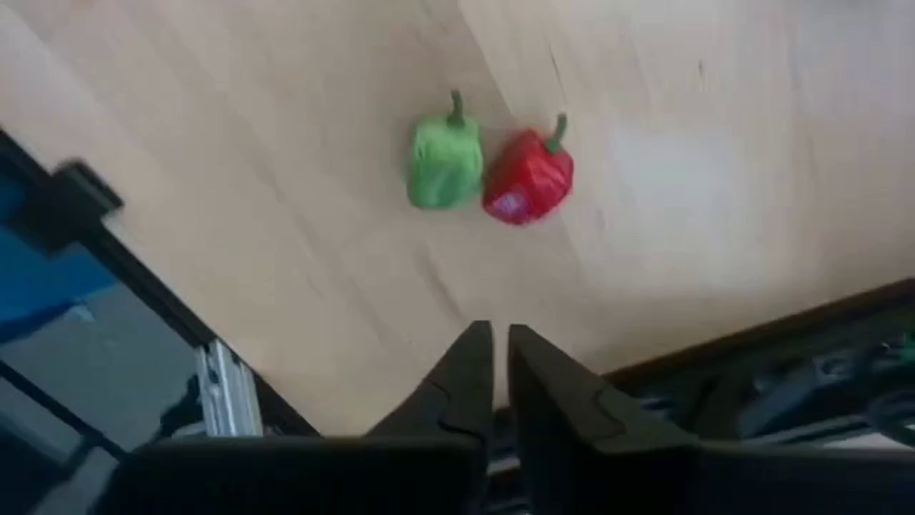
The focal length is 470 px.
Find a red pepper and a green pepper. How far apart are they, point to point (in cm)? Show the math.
Red pepper: at (529, 179), depth: about 16.3 cm
Green pepper: at (446, 173), depth: about 16.2 cm
Gap in the image plane: about 2.9 cm
Depth gap = 16.3 - 16.2 = 0.1 cm
Distance = sqrt(gap in the image plane^2 + depth gap^2) = sqrt(2.9^2 + 0.1^2) = 2.9 cm
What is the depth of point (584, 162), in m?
0.184
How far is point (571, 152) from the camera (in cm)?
18.1
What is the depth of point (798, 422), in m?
0.223
